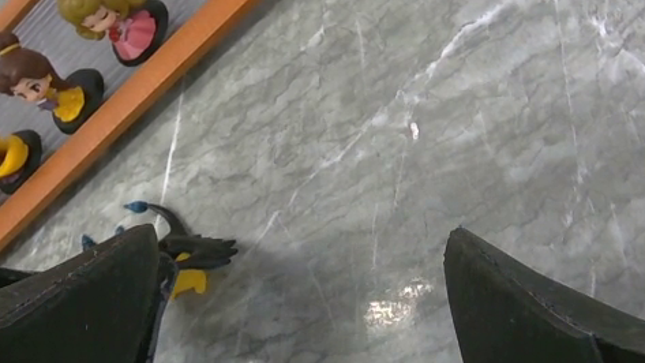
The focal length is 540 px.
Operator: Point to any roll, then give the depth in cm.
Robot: The camera can't see the roll from here.
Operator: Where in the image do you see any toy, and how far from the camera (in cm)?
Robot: 190,253, 27.3cm
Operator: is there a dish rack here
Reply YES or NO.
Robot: NO
